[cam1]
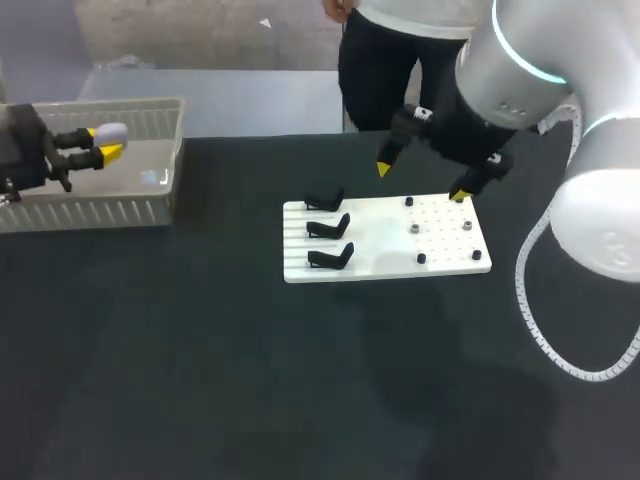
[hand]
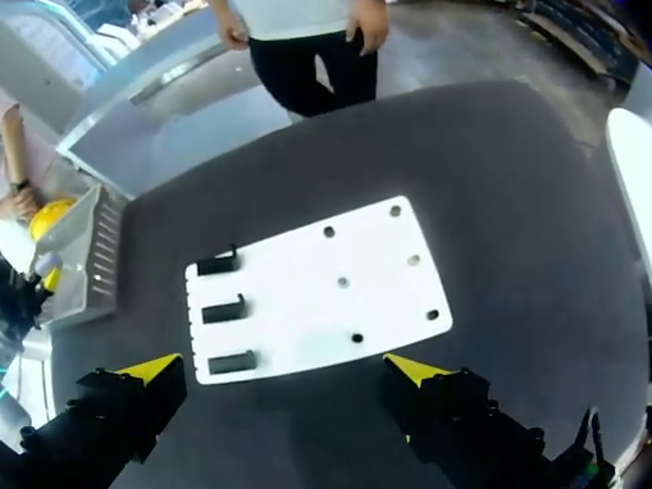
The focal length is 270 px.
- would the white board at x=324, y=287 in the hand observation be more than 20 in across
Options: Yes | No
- No
